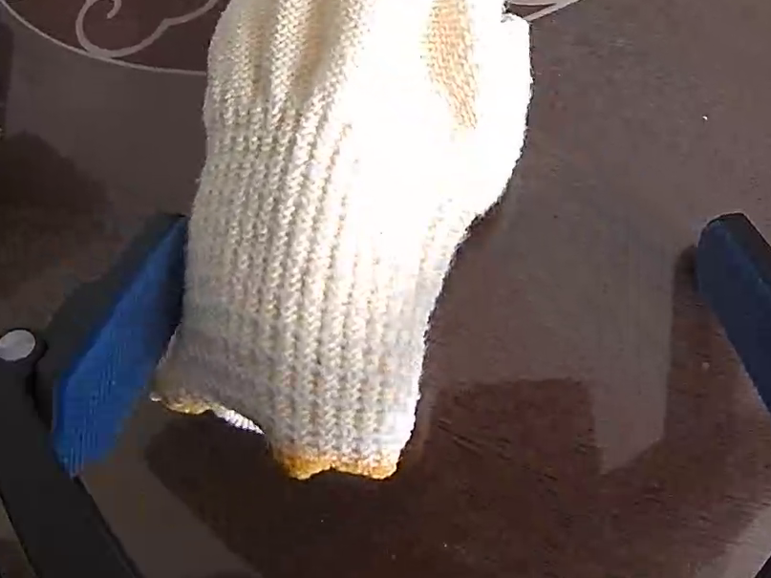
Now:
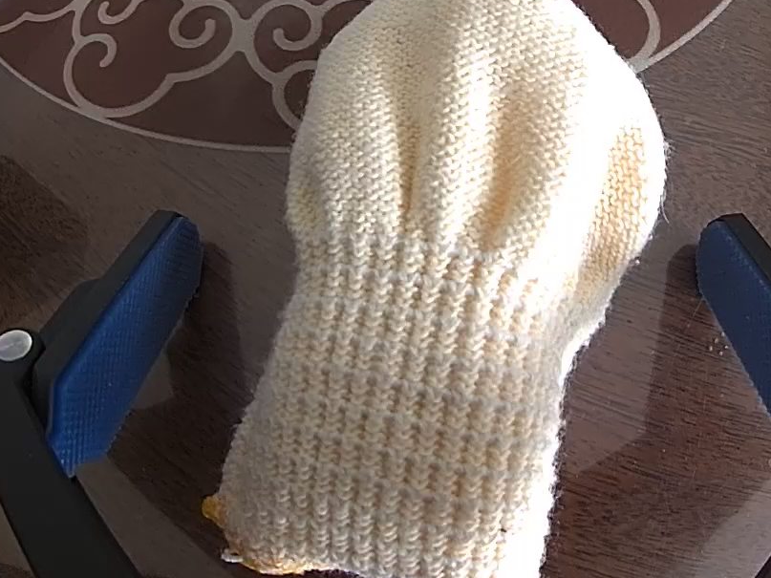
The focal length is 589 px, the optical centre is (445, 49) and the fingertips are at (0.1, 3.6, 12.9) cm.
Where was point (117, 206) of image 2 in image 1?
[114, 129]
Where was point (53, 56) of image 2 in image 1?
[68, 13]
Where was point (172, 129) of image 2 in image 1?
[164, 62]
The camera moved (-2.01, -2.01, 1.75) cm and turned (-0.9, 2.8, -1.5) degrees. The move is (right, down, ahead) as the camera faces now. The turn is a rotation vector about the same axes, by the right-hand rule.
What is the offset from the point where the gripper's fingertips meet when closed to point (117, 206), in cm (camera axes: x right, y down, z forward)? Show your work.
Same point in image 1: (114, 129)
Lens distortion: too large to triangulate
Depth ≈ 11.8 cm
Right of the camera ≈ -7.7 cm
Down from the camera ≈ 3.7 cm
Offset = (right, down, depth) − fingertips = (-7.7, 3.7, 11.8) − (0.1, 3.6, 12.9) = (-7.8, 0.1, -1.1) cm
Is that point where the fingertips would close? no
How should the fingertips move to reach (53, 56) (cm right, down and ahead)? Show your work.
Same point in image 1: (68, 13)
Lens distortion: too large to triangulate
Depth ≈ 14.2 cm
Right of the camera ≈ -11.3 cm
Down from the camera ≈ 0.2 cm
Offset = (right, down, depth) − fingertips = (-11.3, 0.2, 14.2) − (0.1, 3.6, 12.9) = (-11.4, -3.4, 1.3) cm
Is that point where the fingertips would close? no
